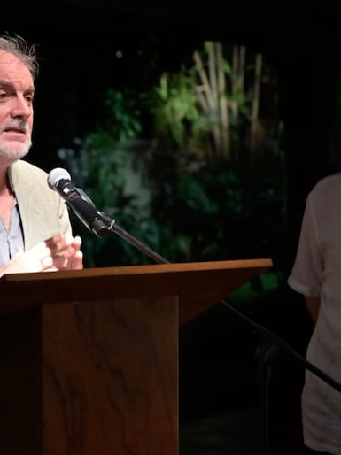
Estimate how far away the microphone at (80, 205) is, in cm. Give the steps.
Edge pixels: (50, 171), (107, 231)
True span across the line of sight ≈ 18.8 cm
Apparent span = √((107 − 50)² + (231 − 171)²) = 83 px
Focal length ≈ 1750 px
Depth = focal length × true span / apparent span = 1750 × 18.8 / 83 = 396.4 cm
